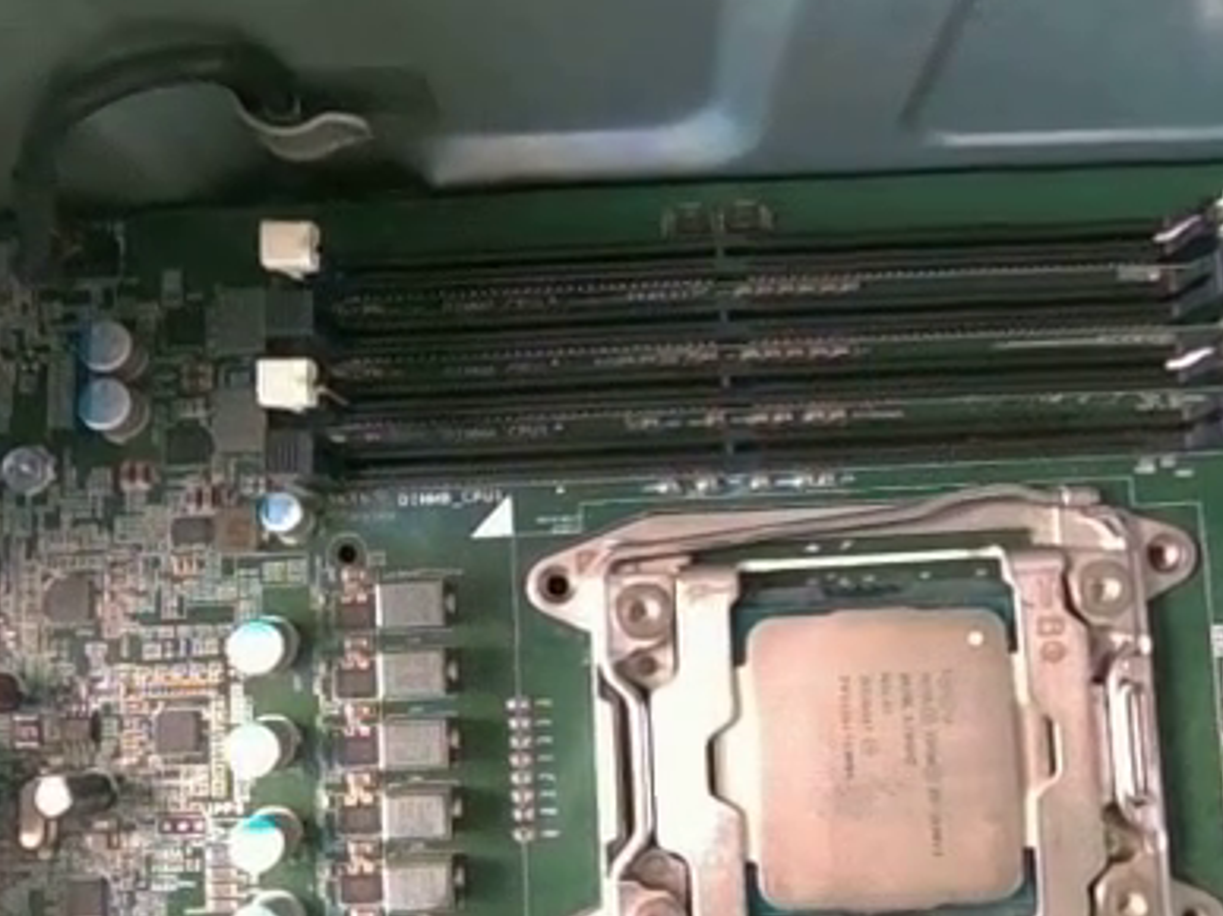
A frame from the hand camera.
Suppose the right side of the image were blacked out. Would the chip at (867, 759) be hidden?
Yes.
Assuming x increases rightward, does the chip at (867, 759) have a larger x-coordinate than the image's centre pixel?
Yes.
